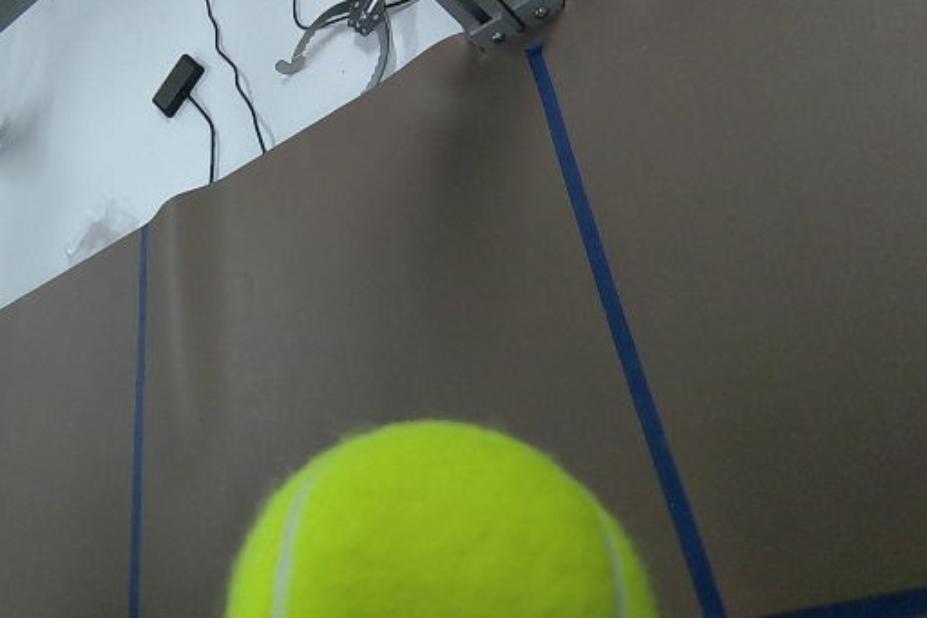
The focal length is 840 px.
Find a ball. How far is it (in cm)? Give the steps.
Location: (422, 530)
Opposite edges: (252, 530), (621, 530)
Size in the image = 621 - 252 = 369 px
Real size ≈ 5.7 cm
Distance = focal length * real size / size in the image = 840 * 5.7 / 369 = 13.0 cm
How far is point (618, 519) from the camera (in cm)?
41.1
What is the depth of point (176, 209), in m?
0.695
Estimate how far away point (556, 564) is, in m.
0.119
